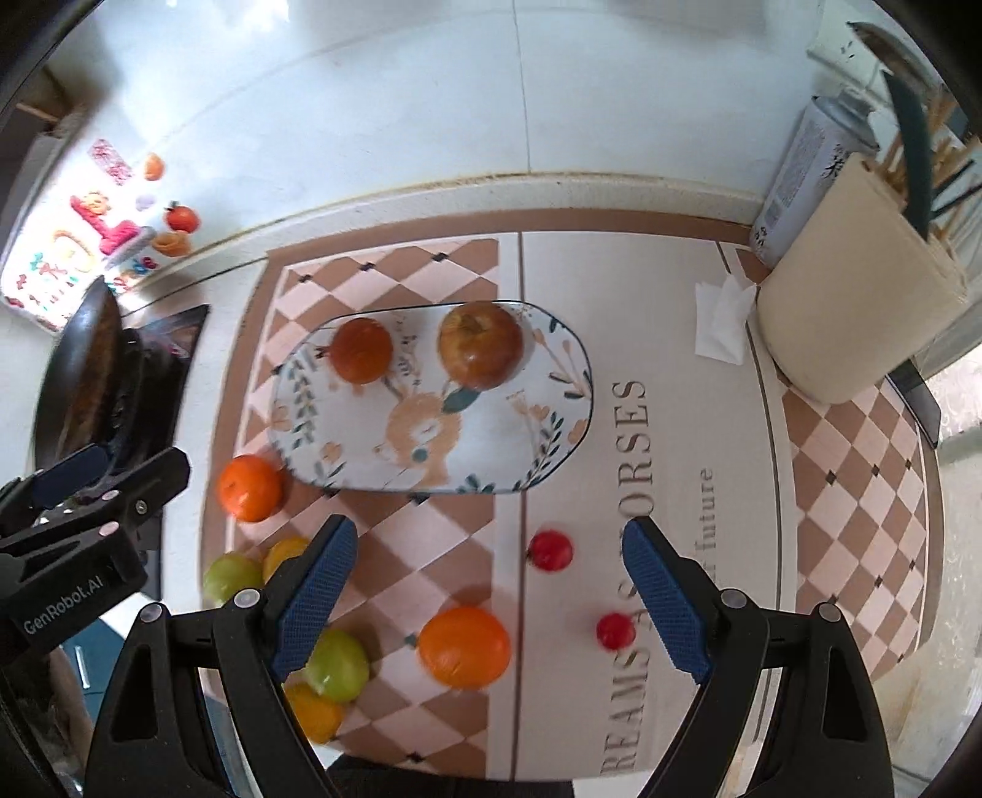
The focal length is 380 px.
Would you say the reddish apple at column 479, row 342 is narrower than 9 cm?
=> yes
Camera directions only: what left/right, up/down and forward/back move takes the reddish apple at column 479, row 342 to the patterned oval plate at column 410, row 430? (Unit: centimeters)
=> left by 5.6 cm, down by 6.2 cm, forward by 4.5 cm
